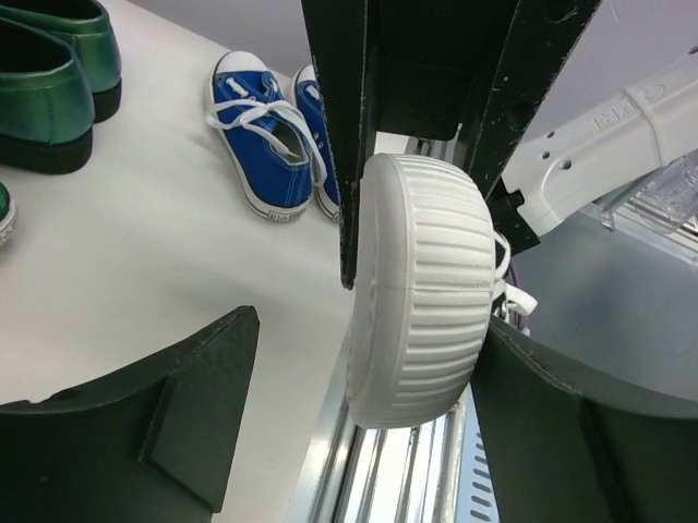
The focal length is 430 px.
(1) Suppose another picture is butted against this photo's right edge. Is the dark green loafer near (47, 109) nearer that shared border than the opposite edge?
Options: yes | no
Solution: no
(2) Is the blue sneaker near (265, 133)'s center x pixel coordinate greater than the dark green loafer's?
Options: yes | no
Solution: yes
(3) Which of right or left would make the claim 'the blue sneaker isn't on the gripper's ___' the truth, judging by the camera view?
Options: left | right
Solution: right
